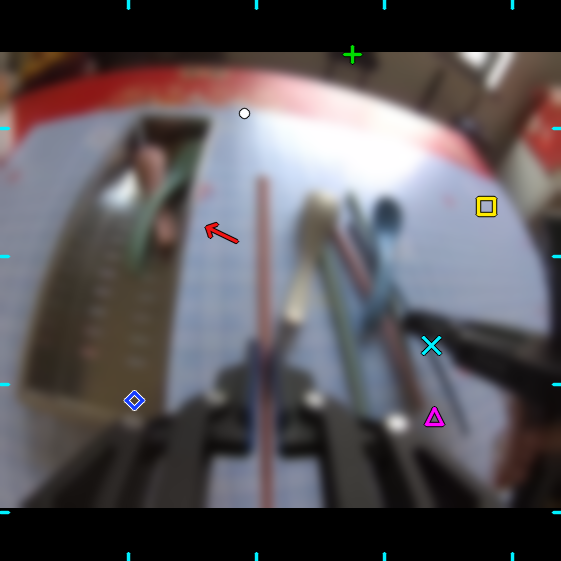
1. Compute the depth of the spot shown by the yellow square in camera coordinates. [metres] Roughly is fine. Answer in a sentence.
The spot shown by the yellow square sits 0.38 meters from the camera.
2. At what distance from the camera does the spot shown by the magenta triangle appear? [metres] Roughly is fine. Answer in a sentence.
Seen from the camera, the spot shown by the magenta triangle lies at a depth of 0.18 meters.
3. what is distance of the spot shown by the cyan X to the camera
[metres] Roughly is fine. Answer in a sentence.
The spot shown by the cyan X has a depth from the camera of 0.21 meters.
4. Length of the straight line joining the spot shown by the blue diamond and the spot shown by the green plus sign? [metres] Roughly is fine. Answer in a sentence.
The real-world distance between the spot shown by the blue diamond and the spot shown by the green plus sign is approximately 1.32 meters.
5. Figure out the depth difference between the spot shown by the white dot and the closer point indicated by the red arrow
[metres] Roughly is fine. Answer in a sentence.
Seen from the camera, the spot shown by the white dot lies further off than the point indicated by the red arrow by about 0.10 meters.
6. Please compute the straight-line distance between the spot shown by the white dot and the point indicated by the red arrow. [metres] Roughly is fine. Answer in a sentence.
The distance separating the spot shown by the white dot and the point indicated by the red arrow is roughly 0.21 meters.
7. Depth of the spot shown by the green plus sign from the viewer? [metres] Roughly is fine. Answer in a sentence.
The depth at the spot shown by the green plus sign is 0.83 meters.
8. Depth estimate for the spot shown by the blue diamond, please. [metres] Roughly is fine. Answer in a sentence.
The spot shown by the blue diamond lies at roughly 0.14 meters from the camera.
